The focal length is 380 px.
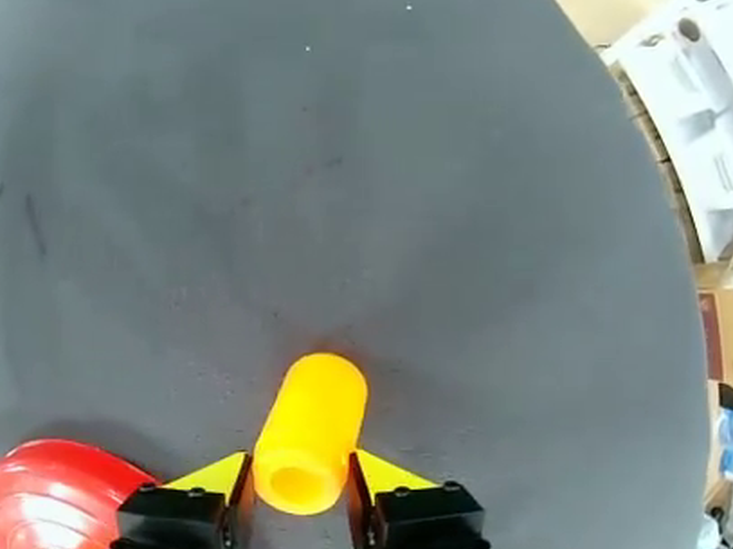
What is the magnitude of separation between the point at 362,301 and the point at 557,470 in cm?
13.4

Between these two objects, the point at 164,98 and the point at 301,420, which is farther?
the point at 164,98

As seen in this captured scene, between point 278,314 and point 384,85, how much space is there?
111 millimetres

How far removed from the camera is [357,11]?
15.9cm

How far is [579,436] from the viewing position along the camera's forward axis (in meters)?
0.16

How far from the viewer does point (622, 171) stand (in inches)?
6.84

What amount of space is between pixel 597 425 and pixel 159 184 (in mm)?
242

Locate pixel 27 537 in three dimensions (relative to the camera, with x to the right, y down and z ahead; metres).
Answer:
(-0.160, 0.123, 0.093)

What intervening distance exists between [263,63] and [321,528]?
21.3 cm

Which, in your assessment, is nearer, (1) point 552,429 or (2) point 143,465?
(2) point 143,465

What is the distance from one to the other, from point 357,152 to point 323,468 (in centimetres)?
12.1

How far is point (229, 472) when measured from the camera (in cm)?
9.1

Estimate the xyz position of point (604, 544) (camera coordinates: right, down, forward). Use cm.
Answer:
(16.2, 16.2, 16.2)

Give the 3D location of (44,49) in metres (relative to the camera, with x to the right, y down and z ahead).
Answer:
(-0.182, -0.147, 0.136)

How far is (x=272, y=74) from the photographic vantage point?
15.2 cm

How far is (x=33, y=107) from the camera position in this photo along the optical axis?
0.442 ft

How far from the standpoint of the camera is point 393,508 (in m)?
0.07

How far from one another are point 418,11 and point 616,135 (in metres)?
0.13

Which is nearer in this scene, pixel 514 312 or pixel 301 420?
pixel 301 420

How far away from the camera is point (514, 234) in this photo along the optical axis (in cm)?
16.1

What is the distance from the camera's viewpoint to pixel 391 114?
15.7 cm
